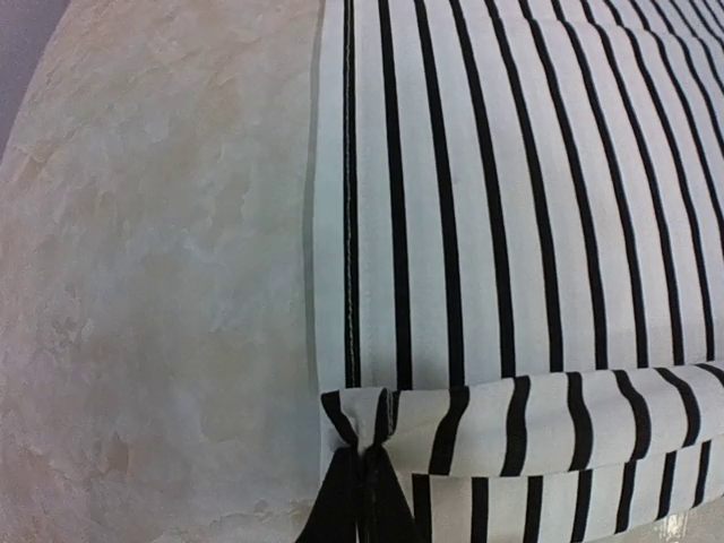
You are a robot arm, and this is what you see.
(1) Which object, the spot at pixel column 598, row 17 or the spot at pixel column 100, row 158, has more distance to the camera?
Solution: spot at pixel column 100, row 158
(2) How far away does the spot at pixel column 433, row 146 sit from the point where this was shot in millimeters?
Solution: 149
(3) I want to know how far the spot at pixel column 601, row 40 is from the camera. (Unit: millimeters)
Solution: 147
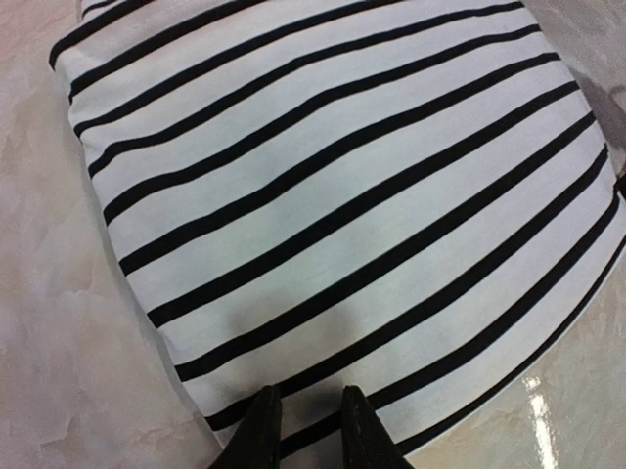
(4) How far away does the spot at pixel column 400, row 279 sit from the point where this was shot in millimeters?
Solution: 109
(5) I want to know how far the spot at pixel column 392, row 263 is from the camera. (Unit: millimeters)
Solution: 110
